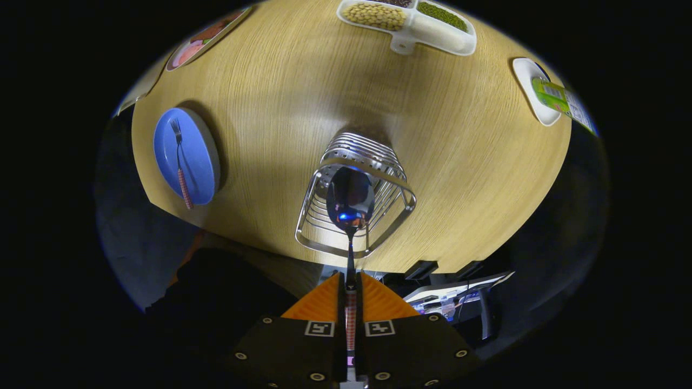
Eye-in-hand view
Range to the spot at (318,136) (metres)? Depth: 0.186 m.
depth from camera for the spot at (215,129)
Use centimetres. 18.0 cm from the camera.
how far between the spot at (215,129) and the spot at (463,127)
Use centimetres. Somewhere around 32.3 cm.
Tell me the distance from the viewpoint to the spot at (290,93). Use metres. Approximately 0.150 m.
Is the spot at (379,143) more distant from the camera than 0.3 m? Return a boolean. False
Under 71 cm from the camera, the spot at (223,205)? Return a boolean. True
